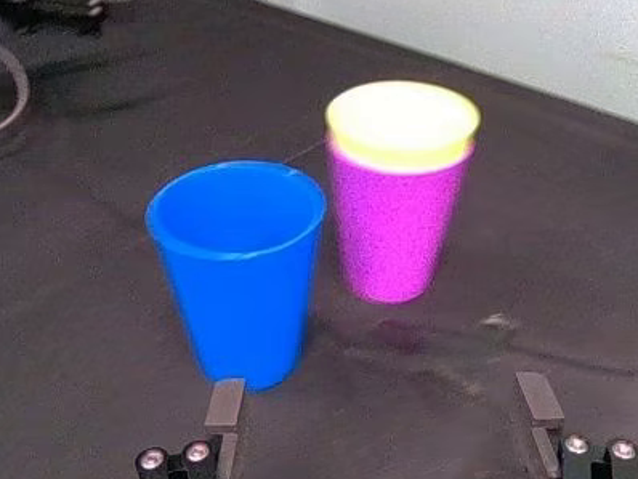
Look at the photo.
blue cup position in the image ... x=241, y=263
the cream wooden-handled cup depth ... Not in the image.
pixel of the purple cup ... x=395, y=229
